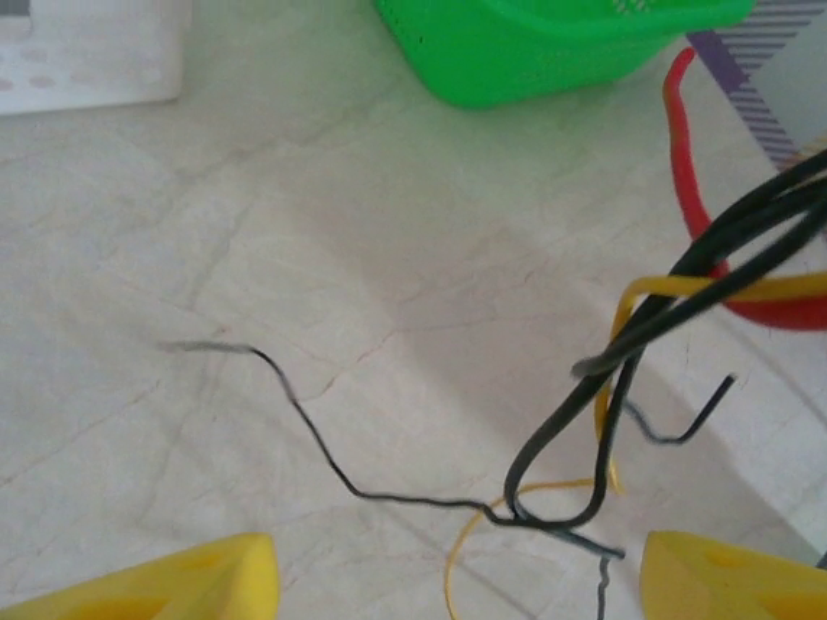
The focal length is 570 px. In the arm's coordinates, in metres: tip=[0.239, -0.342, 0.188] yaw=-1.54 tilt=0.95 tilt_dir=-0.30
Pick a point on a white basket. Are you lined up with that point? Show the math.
White basket: pixel (73, 54)
Going straight down, the gripper lands at: (287, 588)
Error right in the picture ≈ -0.117 m
Error up in the picture ≈ 0.200 m
Picture right, in the arm's axes = (cos(yaw), sin(yaw)) = (cos(-1.54), sin(-1.54)) = (0.031, -1.000)
Picture up, in the arm's axes = (-sin(yaw), cos(yaw)) = (1.000, 0.031)
Move = error right × picture right + error up × picture up = -0.117 × (0.031, -1.000) + 0.200 × (1.000, 0.031) = (0.196, 0.123) m
New position = tip + move = (0.239, -0.342) + (0.196, 0.123) = (0.435, -0.219) m
Length of the move = √(0.196² + 0.123²) = 0.231 m
Lined up (within 0.02 m)? 0.231 ≥ 0.02, so no
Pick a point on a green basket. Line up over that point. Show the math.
Green basket: pixel (480, 54)
Going straight down, the gripper lands at: (287, 588)
Error right in the picture ≈ 0.059 m
Error up in the picture ≈ 0.261 m
Picture right, in the arm's axes = (cos(yaw), sin(yaw)) = (cos(-1.54), sin(-1.54)) = (0.031, -1.000)
Picture up, in the arm's axes = (-sin(yaw), cos(yaw)) = (1.000, 0.031)
Move = error right × picture right + error up × picture up = 0.059 × (0.031, -1.000) + 0.261 × (1.000, 0.031) = (0.263, -0.051) m
New position = tip + move = (0.239, -0.342) + (0.263, -0.051) = (0.502, -0.393) m
Length of the move = √(0.263² + (-0.051)²) = 0.268 m
Lined up before moving (within 0.02 m)? 0.268 ≥ 0.02, so no
